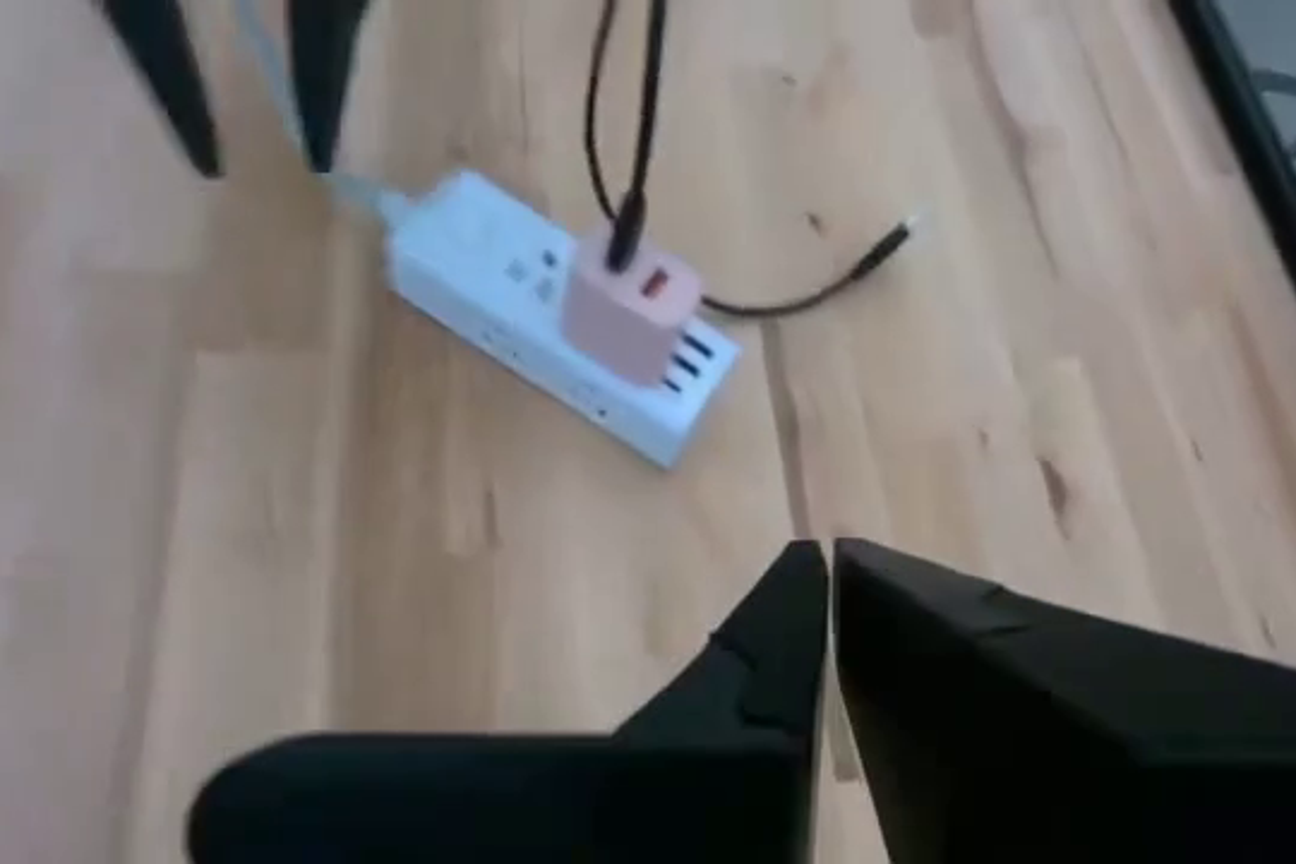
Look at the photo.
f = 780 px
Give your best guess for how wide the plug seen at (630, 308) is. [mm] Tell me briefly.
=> For the plug seen at (630, 308), the width is 39 millimetres.
